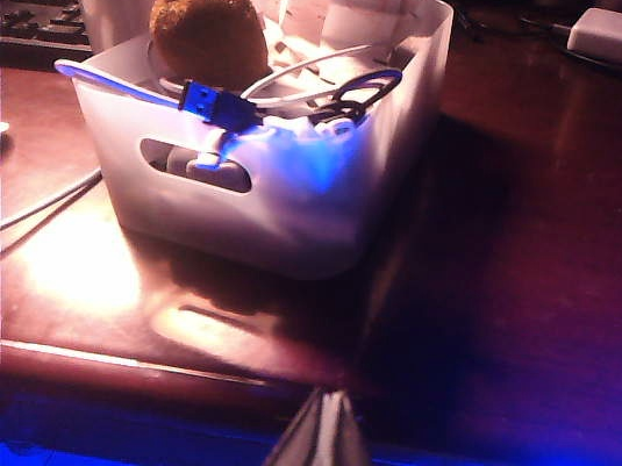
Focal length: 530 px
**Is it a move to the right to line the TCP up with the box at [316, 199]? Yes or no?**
no

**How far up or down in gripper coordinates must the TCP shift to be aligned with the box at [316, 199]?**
41 millimeters down

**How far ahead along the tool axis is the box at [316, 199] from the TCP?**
142 millimeters

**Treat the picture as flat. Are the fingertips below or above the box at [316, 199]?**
below

